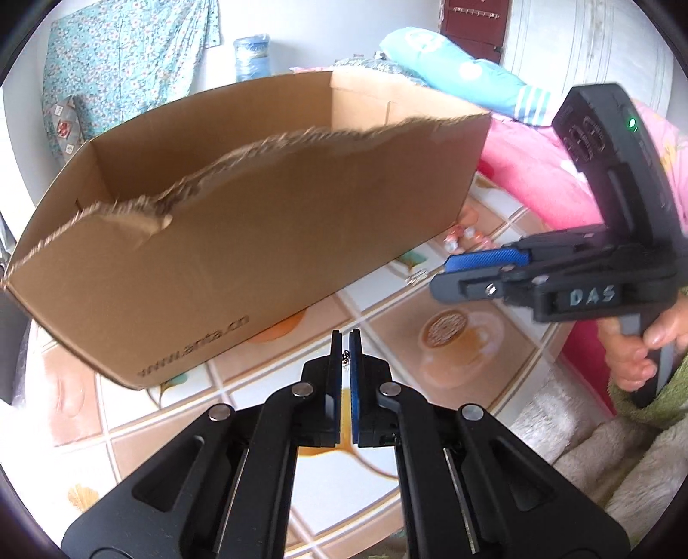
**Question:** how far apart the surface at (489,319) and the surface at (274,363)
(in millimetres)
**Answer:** approx. 149 millimetres

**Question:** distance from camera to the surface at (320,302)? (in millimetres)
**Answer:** approx. 176 millimetres

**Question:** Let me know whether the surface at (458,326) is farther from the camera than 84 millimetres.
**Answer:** yes

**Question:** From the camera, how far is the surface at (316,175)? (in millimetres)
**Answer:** approx. 105 millimetres

